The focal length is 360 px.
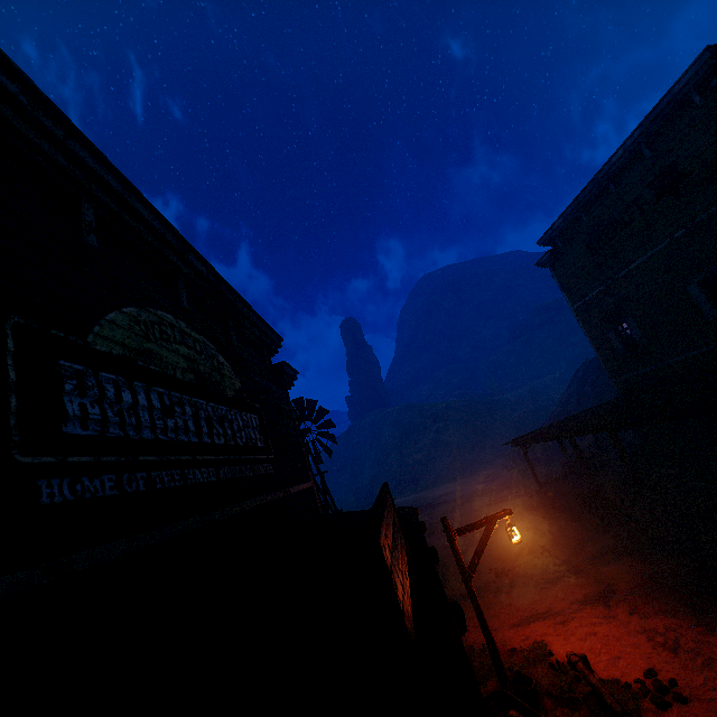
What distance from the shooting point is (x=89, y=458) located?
2807 millimetres

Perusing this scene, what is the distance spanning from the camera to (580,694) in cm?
656

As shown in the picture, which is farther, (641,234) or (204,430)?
(641,234)

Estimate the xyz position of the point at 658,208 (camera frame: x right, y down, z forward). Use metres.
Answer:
(10.95, -5.47, 13.10)

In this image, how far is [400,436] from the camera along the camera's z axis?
57906 mm

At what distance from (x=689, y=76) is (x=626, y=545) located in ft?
48.3

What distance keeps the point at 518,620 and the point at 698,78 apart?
16.6m

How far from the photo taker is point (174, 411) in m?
4.18

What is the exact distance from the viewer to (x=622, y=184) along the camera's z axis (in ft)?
46.2

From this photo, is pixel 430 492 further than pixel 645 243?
Yes

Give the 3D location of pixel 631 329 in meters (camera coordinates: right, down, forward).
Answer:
(11.74, -1.23, 15.42)

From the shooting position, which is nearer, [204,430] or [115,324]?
[115,324]

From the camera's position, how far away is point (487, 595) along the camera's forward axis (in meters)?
11.5

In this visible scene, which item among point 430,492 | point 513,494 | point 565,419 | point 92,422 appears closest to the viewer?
point 92,422

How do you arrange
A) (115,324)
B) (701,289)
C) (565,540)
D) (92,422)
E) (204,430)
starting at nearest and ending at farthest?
(92,422) → (115,324) → (204,430) → (701,289) → (565,540)

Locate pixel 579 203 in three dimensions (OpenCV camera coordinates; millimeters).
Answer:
(9836, -6898, 15938)

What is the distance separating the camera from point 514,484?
28188 mm

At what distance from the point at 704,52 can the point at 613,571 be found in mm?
15261

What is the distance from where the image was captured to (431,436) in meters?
52.6

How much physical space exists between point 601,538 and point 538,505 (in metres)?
6.79

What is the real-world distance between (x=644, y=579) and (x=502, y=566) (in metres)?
4.92

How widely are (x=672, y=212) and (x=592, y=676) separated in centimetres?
1442

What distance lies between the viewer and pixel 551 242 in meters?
18.3
